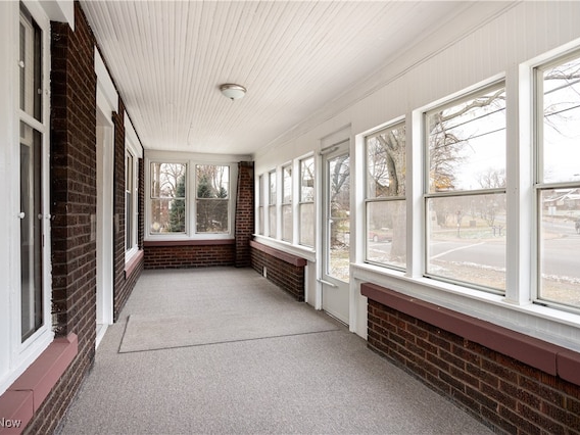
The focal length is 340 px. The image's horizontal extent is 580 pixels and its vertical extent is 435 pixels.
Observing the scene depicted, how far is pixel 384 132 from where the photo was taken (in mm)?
3507

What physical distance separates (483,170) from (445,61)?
87 cm

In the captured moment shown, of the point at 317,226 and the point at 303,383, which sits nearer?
the point at 303,383

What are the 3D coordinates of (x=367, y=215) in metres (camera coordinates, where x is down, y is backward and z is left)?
(-0.02, -3.85, -0.86)

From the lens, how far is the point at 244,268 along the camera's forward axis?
27.5 feet

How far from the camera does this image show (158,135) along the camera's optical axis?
21.5 feet

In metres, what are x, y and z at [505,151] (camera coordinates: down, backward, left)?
(-0.42, -2.19, -1.38)

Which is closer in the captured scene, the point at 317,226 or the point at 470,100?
the point at 470,100

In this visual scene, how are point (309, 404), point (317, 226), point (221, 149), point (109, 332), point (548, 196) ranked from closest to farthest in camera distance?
point (548, 196) → point (309, 404) → point (109, 332) → point (317, 226) → point (221, 149)

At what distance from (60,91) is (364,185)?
2.88 m

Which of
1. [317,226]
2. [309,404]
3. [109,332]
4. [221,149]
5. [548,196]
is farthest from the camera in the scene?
[221,149]

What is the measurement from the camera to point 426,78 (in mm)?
2760

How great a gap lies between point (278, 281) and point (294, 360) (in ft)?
10.4

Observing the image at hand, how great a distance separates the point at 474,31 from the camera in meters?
2.33

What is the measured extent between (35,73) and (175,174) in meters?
6.52

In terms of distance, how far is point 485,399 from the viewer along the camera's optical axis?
7.26ft

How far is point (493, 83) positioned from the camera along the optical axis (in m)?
2.30

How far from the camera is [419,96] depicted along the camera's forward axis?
2.83 metres

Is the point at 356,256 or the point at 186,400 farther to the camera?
the point at 356,256

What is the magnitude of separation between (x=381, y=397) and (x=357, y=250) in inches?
65.1

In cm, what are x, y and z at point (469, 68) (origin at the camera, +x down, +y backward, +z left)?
(-103, -238, -124)

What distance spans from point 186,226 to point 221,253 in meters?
1.09

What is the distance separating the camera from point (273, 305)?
16.5 ft
